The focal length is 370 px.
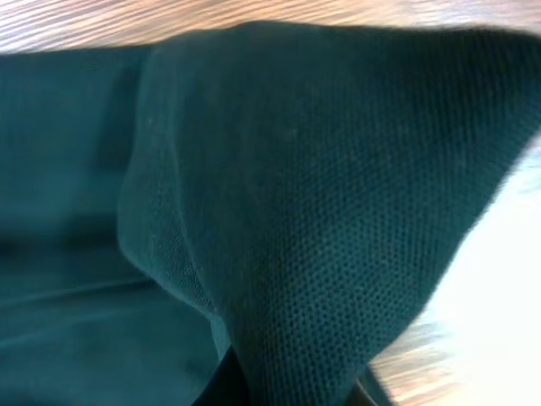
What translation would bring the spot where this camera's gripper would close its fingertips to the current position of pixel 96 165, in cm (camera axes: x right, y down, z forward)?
(-8.0, -5.1, 6.7)

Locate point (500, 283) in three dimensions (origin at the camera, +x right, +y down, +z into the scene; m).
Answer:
(0.126, 0.044, 0.192)

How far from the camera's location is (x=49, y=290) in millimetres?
172

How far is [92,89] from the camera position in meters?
0.15

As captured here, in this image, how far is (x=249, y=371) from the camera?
0.211ft

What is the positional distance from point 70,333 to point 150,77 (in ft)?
0.41

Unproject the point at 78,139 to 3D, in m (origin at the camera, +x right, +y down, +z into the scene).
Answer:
(-0.081, -0.027, 0.159)

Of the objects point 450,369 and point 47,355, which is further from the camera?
point 450,369

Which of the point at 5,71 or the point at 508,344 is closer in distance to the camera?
the point at 5,71

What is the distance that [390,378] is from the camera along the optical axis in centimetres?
20.0

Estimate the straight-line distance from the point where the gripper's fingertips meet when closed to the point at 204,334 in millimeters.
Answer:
102

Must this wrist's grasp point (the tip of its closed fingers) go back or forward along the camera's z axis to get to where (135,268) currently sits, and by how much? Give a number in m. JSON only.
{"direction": "forward", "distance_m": 0.078}

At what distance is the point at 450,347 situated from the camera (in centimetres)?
19.9

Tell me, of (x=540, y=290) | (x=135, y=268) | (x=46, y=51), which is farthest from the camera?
(x=540, y=290)

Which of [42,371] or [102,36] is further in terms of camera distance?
[42,371]

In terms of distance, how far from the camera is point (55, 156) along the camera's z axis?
0.16m

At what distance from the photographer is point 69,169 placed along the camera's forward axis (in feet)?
0.53

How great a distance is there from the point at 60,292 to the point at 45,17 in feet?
0.39

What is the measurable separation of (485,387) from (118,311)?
0.21 metres

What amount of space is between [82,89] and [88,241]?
0.07 meters

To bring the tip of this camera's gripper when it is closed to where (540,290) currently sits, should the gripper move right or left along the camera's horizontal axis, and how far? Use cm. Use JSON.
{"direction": "right", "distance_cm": 14.6}

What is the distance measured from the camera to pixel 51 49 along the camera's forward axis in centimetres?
15.0

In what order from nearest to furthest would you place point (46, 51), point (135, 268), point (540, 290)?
point (46, 51) < point (135, 268) < point (540, 290)

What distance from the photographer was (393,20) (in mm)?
157

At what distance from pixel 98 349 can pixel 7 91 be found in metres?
0.12

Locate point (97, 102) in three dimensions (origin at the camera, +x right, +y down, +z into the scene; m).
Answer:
(-0.072, -0.042, 0.156)

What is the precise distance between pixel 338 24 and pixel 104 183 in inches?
4.86
